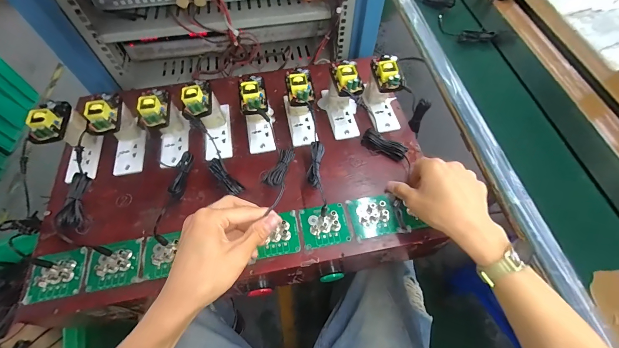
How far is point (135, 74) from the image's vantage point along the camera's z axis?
663mm

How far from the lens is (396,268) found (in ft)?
1.993

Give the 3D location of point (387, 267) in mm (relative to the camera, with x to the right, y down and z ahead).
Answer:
(162, 192, 610)

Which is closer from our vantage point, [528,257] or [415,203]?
[415,203]

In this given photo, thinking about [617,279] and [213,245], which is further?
[617,279]

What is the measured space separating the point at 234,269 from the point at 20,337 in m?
0.609

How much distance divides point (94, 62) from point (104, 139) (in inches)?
6.89

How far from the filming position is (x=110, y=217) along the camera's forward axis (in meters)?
0.447

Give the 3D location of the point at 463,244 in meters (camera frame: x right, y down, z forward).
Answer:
(0.170, 0.077, 0.325)

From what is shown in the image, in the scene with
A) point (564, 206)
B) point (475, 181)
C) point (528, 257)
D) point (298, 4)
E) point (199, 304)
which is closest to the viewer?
point (199, 304)

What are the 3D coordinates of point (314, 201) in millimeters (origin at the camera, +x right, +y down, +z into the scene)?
(7, 43, 456)

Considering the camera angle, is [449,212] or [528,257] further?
[528,257]

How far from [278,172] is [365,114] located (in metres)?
0.231

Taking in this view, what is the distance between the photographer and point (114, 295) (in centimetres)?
39.5

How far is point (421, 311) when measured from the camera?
582 mm

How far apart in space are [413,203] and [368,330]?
31.3 centimetres

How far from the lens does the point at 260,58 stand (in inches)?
27.61

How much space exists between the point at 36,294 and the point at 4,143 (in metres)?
1.544

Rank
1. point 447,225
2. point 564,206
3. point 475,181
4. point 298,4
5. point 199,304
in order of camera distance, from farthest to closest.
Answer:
1. point 298,4
2. point 564,206
3. point 475,181
4. point 447,225
5. point 199,304

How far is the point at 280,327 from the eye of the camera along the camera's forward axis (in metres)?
1.016

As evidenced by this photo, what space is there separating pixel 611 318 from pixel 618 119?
1.105 feet

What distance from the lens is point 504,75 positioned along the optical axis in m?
0.624

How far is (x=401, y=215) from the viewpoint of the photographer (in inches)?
17.36
